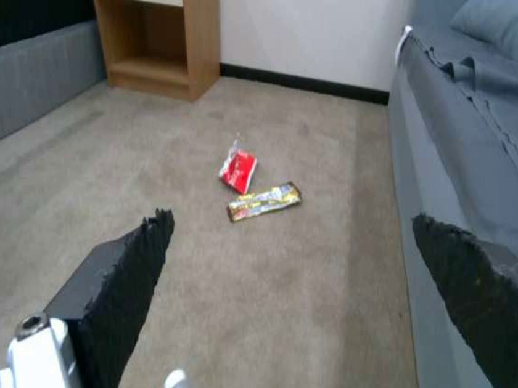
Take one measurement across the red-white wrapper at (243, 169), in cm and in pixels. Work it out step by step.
Real span: about 9.2 cm
Edge pixels: (225, 160), (253, 174)
Span in pixels = sqrt((253 - 225)^2 + (174 - 160)^2) = 31 px
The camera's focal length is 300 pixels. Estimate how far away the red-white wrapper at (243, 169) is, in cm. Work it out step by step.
Distance = focal length * real span / span in pixels = 300 * 9.2 / 31 = 89.0 cm
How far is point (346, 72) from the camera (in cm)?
139.6
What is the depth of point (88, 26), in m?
1.25
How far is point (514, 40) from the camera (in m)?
0.72
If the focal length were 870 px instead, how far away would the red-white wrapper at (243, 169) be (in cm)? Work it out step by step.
Distance = focal length * real span / span in pixels = 870 * 9.2 / 31 = 258.2 cm
